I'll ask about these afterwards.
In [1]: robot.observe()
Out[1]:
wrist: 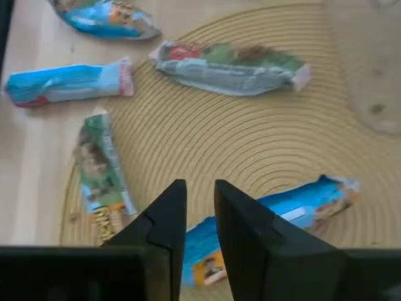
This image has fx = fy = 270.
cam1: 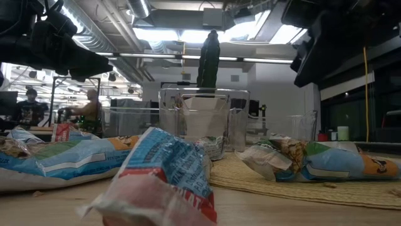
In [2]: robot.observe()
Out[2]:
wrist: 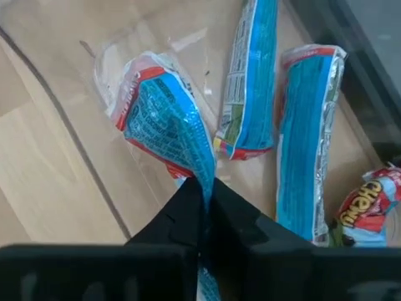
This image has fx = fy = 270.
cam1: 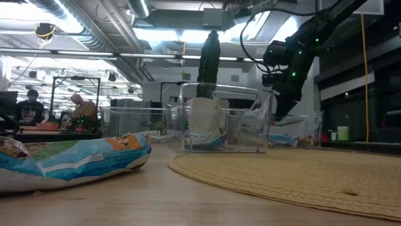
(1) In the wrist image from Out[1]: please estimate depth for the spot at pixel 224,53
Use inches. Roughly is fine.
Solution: about 8 inches
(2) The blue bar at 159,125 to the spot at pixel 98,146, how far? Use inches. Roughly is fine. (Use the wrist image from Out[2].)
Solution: about 4 inches
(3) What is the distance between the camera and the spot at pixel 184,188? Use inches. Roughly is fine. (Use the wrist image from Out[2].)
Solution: about 4 inches
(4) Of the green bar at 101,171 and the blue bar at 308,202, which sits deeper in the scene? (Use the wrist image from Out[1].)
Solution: the green bar
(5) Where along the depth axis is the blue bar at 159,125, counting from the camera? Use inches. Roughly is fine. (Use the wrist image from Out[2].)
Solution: about 4 inches
